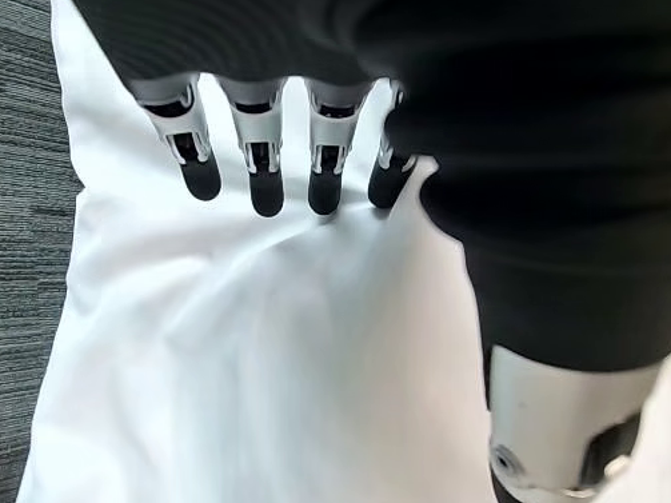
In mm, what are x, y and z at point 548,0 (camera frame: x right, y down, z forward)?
(21, -25, 45)

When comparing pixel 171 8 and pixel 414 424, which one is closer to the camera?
pixel 171 8

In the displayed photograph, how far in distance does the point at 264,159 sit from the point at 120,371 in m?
0.11

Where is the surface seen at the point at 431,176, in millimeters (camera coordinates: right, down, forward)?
(15, -12, 69)

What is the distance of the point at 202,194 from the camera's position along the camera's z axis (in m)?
0.16

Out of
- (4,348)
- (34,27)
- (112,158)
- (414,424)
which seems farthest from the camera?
(34,27)

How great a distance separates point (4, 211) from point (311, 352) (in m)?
0.59

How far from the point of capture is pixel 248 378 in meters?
0.17

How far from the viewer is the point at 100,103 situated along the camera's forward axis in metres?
0.22

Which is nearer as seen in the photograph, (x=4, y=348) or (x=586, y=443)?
(x=586, y=443)

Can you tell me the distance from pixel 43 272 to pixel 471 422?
1.998 feet

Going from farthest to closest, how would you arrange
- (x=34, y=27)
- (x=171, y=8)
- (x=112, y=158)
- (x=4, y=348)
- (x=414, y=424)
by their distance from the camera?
(x=34, y=27) > (x=4, y=348) > (x=112, y=158) > (x=414, y=424) > (x=171, y=8)

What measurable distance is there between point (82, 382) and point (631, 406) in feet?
0.64

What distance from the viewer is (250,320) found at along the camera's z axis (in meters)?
0.18

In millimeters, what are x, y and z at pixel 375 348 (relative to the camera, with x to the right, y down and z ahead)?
(17, 42, 175)

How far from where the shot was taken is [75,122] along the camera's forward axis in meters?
0.22

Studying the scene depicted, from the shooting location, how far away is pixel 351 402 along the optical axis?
167 millimetres

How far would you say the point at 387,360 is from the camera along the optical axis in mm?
174

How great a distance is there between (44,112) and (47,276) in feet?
0.79

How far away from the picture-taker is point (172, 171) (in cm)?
21.2

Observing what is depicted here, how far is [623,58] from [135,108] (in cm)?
22.6

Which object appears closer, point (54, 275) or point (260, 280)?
point (260, 280)

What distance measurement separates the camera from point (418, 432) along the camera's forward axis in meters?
0.17
